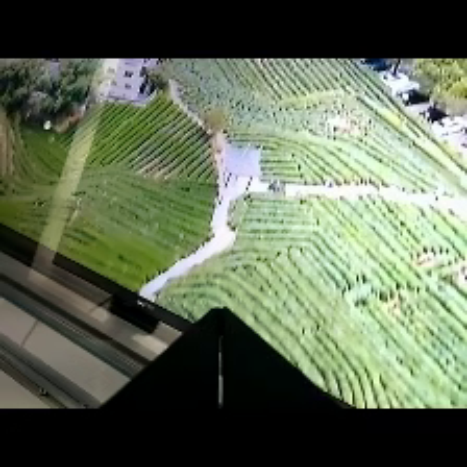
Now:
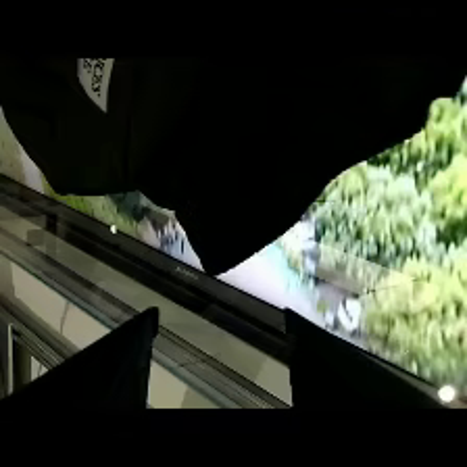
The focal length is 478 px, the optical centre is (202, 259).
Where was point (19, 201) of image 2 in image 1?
[5, 239]
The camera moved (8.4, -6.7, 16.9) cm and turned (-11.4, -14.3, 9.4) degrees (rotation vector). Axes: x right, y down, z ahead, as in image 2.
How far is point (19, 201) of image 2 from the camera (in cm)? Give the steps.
Match in image 1: (5, 239)
Lens distortion: small
Corrected for the turn = (5, 239) rotated by (11.4, 14.3, -9.4) degrees = (123, 168)
Disparity in x = 123 − 19 = 104 px
Pixels from centre = 123 − 202 = -79 px
Depth = (focal length × move right − pixels from centre × move ahead) / disparity = (478 × 8.4 − (-79) × 16.9) / 104 = (4015.2 − (-1335.1)) / 104 = 5350.3 / 104 = 51.4 cm
